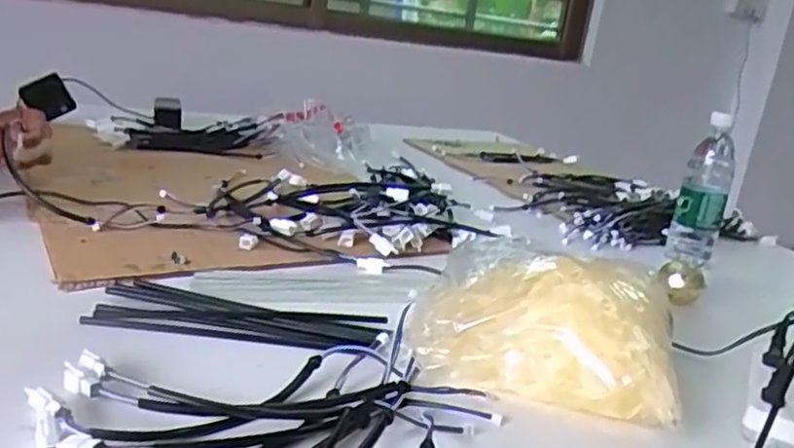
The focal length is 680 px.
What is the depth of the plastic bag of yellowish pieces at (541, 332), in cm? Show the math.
Opposite edges: (405, 330), (678, 387)
Actual size: about 25.9 cm
Size in the image = sqrt((678 - 405)^2 + (387 - 330)^2) = 279 px
Distance from the camera = focal length * actual size / size in the image = 680 * 25.9 / 279 = 63.1 cm
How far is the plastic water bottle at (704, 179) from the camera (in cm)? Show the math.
Opposite edges: (728, 113), (685, 261)
Actual size: about 22.4 cm
Size in the image = sqrt((728 - 685)^2 + (261 - 113)^2) = 154 px
Distance from the camera = focal length * actual size / size in the image = 680 * 22.4 / 154 = 98.9 cm
